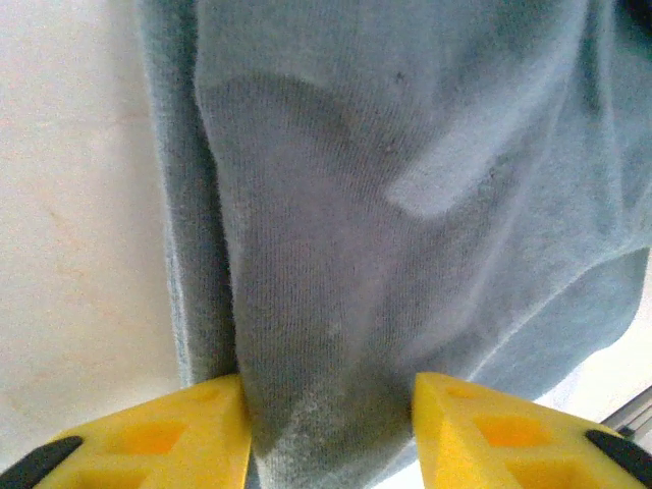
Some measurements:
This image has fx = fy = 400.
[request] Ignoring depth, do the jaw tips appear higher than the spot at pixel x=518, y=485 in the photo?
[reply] Yes
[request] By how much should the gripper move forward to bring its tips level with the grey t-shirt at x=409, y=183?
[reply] 0.6 inches
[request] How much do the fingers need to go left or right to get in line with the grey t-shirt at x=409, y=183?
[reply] 0.6 inches right
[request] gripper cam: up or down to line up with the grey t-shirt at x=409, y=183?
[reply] Up
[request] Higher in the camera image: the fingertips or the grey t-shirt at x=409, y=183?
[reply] The grey t-shirt at x=409, y=183
